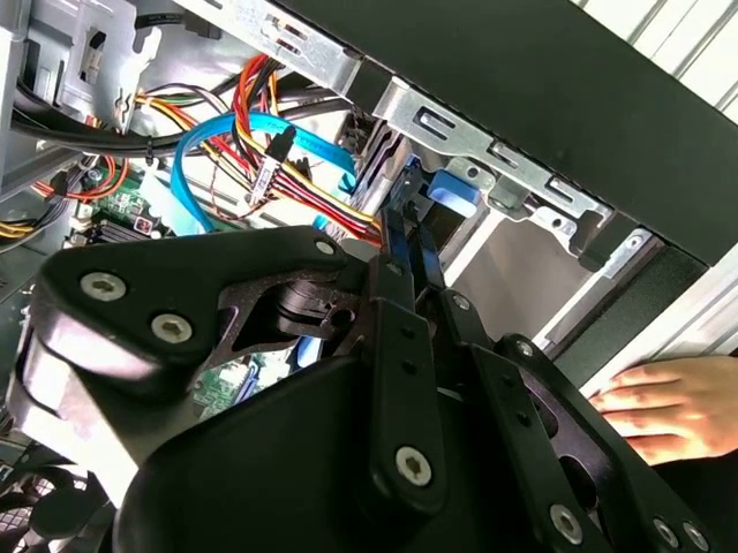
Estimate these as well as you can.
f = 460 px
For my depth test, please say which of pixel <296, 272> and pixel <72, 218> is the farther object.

The farther one is pixel <72, 218>.

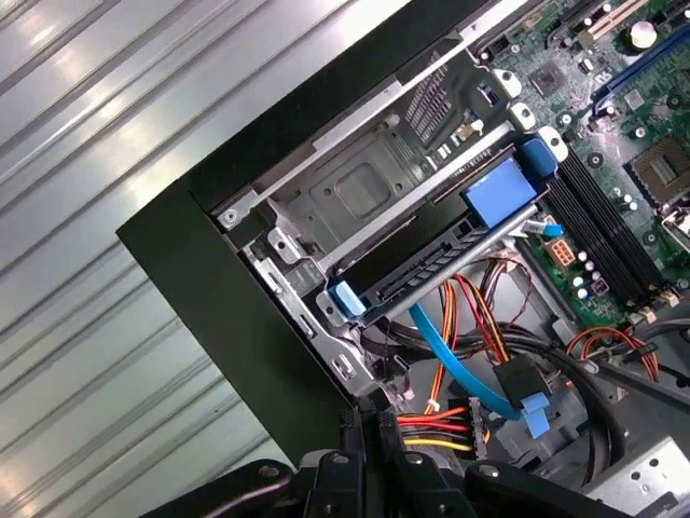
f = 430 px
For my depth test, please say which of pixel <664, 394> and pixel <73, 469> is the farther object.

The farther one is pixel <73, 469>.

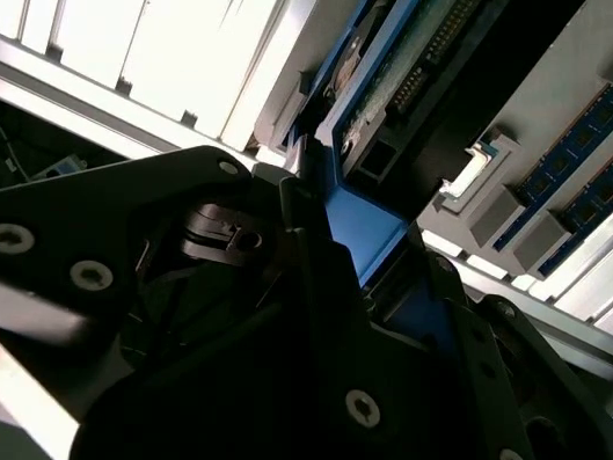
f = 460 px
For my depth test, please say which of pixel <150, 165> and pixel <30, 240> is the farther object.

The farther one is pixel <150, 165>.

